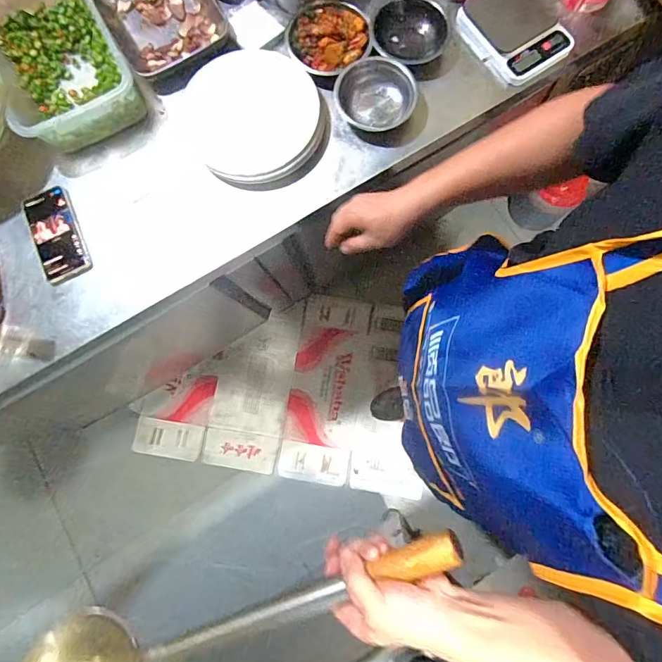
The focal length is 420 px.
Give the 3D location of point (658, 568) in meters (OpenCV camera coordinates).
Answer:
(0.164, 0.116, 0.217)

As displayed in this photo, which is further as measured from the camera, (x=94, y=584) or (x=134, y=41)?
(x=94, y=584)

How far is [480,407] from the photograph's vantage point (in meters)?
0.369

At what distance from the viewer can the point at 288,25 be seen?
2.313 feet

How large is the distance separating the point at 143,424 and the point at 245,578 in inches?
22.29

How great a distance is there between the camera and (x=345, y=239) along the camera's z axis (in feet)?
1.888

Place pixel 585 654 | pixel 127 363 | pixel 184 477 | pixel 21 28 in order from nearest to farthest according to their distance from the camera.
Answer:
pixel 585 654
pixel 21 28
pixel 127 363
pixel 184 477

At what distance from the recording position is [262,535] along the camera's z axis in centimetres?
140.8

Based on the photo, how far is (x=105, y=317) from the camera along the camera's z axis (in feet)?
2.451

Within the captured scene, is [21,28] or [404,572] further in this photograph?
[21,28]

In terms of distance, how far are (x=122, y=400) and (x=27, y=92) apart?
93.1 centimetres

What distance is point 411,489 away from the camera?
140.1cm

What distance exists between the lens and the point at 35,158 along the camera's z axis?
0.759 m

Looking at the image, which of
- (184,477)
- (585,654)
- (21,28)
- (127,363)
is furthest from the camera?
(184,477)

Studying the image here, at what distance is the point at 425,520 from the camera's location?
1.382m

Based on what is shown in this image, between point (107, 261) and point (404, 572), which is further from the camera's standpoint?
point (107, 261)

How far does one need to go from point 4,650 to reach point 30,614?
0.111 m

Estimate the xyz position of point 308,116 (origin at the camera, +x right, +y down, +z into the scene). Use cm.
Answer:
(-3.9, -39.2, 72.3)

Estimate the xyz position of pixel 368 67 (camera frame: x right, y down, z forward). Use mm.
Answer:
(70, -476, 699)

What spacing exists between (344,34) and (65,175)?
56.6cm

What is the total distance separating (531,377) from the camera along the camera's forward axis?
29.9 cm

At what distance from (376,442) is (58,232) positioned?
1.064 meters

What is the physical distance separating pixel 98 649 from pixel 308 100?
0.833 metres
